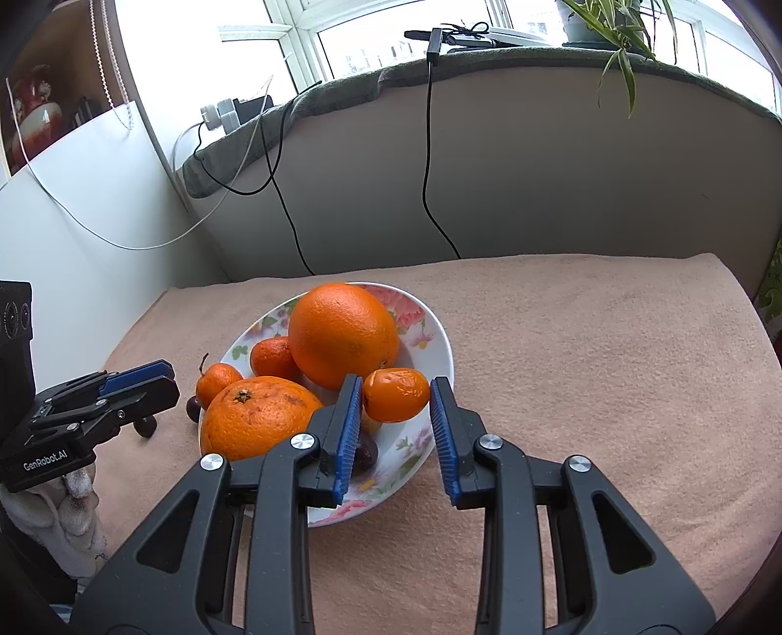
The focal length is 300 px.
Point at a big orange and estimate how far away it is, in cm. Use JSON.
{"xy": [343, 335], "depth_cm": 15.6}
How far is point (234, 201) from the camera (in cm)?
45.4
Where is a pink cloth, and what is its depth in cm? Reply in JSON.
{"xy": [587, 342], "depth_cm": 17.0}
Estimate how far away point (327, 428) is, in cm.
8.8
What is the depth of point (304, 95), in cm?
30.8
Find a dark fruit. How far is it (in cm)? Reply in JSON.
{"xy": [364, 452], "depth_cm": 13.4}
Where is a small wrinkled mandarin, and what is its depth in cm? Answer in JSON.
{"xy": [397, 394], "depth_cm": 11.2}
